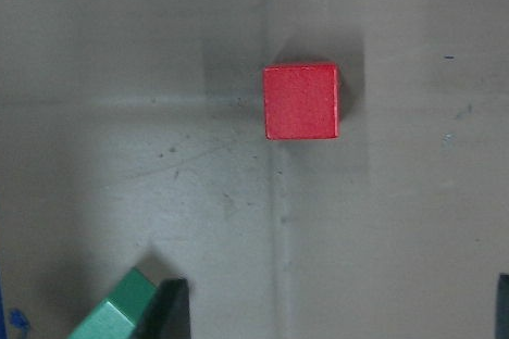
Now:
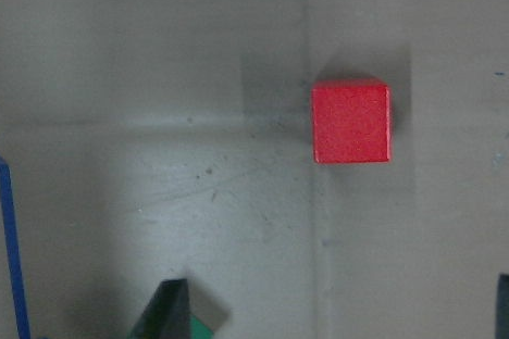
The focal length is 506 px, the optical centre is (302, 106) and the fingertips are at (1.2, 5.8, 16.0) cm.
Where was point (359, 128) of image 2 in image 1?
[309, 106]
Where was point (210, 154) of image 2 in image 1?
[173, 134]
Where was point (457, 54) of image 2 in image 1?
[408, 39]
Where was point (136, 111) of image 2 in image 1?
[103, 92]
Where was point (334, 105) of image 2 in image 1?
[285, 84]
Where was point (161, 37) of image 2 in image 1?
[126, 21]
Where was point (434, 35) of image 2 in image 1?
[386, 20]
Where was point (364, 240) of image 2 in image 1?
[321, 217]
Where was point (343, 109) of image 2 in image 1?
[293, 87]
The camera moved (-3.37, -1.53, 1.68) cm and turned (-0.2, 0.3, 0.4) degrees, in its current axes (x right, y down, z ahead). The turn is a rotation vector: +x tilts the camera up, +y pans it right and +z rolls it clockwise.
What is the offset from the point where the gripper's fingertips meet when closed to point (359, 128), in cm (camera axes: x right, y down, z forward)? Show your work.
In image 1: (309, 106)
Lens distortion: small
With the camera's turn undone = (309, 106) rotated by (0.2, -0.3, -0.4) degrees = (306, 104)
Shift in x = 306 - 359 = -53 px
Pixels from centre = 306 - 302 = 4 px
Depth = (focal length * move right - pixels from centre * move ahead) / shift = (506 * (-3.37) - 4 * 1.68) / (-53) = (-1705.22 - 6.72) / (-53) = -1711.94 / (-53) = 32.3 cm
Right of the camera = (x - centre x) * depth / focal length = (359 - 302) * 32.3 / 506 = 3.6 cm
Down from the camera = (y - centre y) * depth / focal length = (128 - 106) * 32.3 / 506 = 1.4 cm
From the fingertips = (right, down, depth) - fingertips = (3.6, 1.4, 32.3) - (1.2, 5.8, 16.0) = (2.4, -4.4, 16.3) cm
Would closing now pinch that exact spot? no
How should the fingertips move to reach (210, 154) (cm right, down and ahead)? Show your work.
In image 1: (173, 134)
Lens distortion: small
With the camera's turn undone = (173, 134) rotated by (0.2, -0.3, -0.4) degrees = (170, 133)
Shift in x = 170 - 210 = -40 px
Pixels from centre = 170 - 302 = -132 px
Depth = (focal length * move right - pixels from centre * move ahead) / shift = (506 * (-3.37) - (-132) * 1.68) / (-40) = (-1705.22 - (-221.76)) / (-40) = -1483.46 / (-40) = 37.1 cm
Right of the camera = (x - centre x) * depth / focal length = (210 - 302) * 37.1 / 506 = -6.7 cm
Down from the camera = (y - centre y) * depth / focal length = (154 - 106) * 37.1 / 506 = 3.5 cm
From the fingertips = (right, down, depth) - fingertips = (-6.7, 3.5, 37.1) - (1.2, 5.8, 16.0) = (-7.9, -2.3, 21.1) cm
Would closing now pinch that exact spot? no
